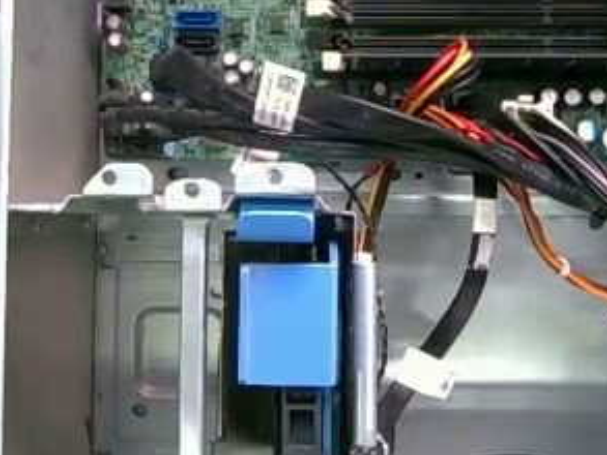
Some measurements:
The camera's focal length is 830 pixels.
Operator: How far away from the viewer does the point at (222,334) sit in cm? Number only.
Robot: 18.4
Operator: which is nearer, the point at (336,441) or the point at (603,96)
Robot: point at (336,441)
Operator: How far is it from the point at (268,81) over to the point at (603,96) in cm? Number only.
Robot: 13.8
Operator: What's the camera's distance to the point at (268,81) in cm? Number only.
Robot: 24.1
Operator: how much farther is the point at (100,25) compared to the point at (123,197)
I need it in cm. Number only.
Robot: 12.6
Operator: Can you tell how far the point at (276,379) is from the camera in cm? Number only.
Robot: 17.8
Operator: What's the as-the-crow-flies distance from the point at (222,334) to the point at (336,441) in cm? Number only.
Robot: 3.5
